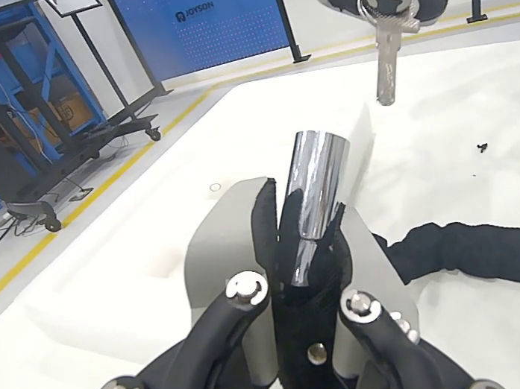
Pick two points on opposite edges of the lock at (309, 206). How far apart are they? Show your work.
Physical size ~ 4.9 cm
Opposite edges: (295, 284), (324, 131)
Apparent size = sqrt((324 - 295)**2 + (284 - 131)**2) = 156 px
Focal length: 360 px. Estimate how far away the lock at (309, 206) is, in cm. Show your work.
Distance from the camera = focal length * physical size / apparent size = 360 * 4.9 / 156 = 11.3 cm
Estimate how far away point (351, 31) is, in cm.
293.2
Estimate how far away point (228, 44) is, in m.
3.189
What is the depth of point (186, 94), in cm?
338.3
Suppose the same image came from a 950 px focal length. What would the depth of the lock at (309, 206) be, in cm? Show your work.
Distance from the camera = focal length * physical size / apparent size = 950 * 4.9 / 156 = 29.8 cm
